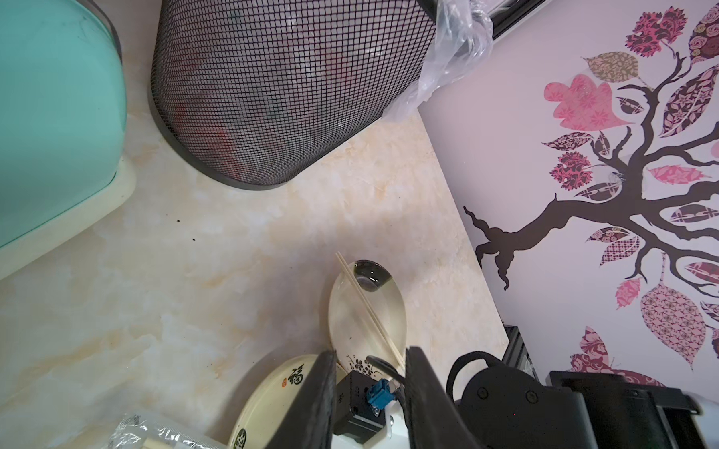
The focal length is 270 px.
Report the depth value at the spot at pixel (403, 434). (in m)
0.216 m.

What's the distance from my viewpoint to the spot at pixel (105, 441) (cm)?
19.6 cm.

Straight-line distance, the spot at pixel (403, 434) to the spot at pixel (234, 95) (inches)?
11.0 in.

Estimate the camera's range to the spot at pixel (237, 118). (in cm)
22.3 cm.

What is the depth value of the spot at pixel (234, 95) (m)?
0.205 m.

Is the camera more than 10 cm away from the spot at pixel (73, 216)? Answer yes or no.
Yes.

